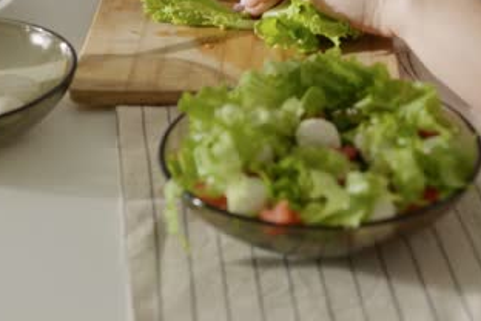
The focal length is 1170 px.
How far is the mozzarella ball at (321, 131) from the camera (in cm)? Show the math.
Endpoints: (295, 131), (340, 136)
Real size ≈ 3.3 cm
Size in the image = sqrt((340 - 295)^2 + (136 - 131)^2) = 45 px
Depth = focal length * real size / size in the image = 1170 * 3.3 / 45 = 85.8 cm
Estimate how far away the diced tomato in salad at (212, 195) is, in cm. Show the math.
Endpoints: (197, 189), (226, 205)
Real size ≈ 2.4 cm
Size in the image = sqrt((226 - 197)^2 + (205 - 189)^2) = 33 px
Depth = focal length * real size / size in the image = 1170 * 2.4 / 33 = 85.1 cm
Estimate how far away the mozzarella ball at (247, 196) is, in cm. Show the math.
Endpoints: (225, 194), (270, 194)
Real size ≈ 3.1 cm
Size in the image = 270 - 225 = 45 px
Depth = focal length * real size / size in the image = 1170 * 3.1 / 45 = 80.6 cm
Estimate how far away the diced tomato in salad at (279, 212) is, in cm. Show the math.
Endpoints: (259, 217), (300, 219)
Real size ≈ 2.8 cm
Size in the image = sqrt((300 - 259)^2 + (219 - 217)^2) = 41 px
Depth = focal length * real size / size in the image = 1170 * 2.8 / 41 = 79.9 cm
